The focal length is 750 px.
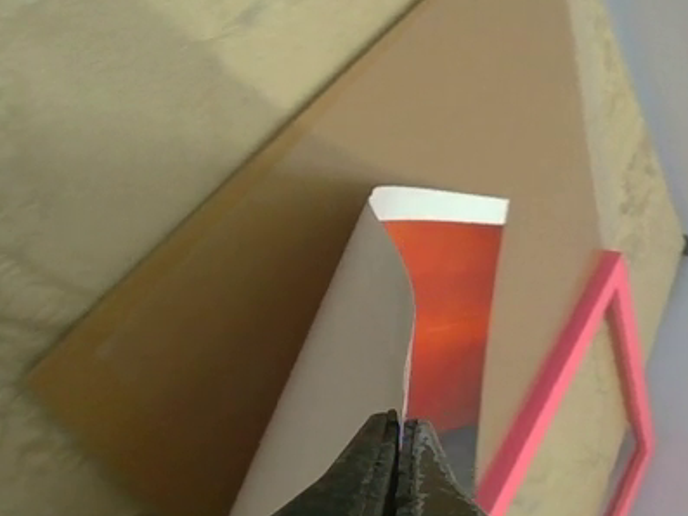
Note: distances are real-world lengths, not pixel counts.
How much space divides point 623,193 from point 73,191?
521mm

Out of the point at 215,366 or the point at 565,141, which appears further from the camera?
the point at 565,141

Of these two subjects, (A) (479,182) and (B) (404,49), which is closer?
(B) (404,49)

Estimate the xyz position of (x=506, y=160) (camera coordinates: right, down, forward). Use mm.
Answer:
(104, -62, 468)

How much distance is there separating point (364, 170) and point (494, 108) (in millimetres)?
124

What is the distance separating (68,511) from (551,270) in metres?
0.383

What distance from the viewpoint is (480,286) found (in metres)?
0.465

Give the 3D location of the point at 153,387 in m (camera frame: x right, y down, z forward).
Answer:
(-0.070, 0.049, 0.288)

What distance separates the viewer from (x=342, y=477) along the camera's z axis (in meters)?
0.106

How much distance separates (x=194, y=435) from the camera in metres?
0.308

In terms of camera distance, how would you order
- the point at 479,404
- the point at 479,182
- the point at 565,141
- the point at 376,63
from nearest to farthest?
the point at 376,63
the point at 479,182
the point at 479,404
the point at 565,141

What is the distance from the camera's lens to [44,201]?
0.818ft

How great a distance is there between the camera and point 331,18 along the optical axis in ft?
1.094

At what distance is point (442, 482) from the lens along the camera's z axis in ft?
0.339

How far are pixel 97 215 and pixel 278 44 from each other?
0.340ft

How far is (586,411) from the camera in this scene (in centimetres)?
67.0

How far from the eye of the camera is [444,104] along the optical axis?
0.407m

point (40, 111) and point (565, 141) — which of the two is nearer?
point (40, 111)

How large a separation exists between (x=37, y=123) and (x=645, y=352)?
72.7 cm

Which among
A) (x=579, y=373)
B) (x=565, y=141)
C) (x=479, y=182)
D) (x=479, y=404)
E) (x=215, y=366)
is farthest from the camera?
(x=579, y=373)

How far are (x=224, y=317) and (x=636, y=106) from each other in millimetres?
479

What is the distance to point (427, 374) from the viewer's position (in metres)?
0.432

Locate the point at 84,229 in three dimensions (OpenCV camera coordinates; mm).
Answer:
(-85, -9, 261)
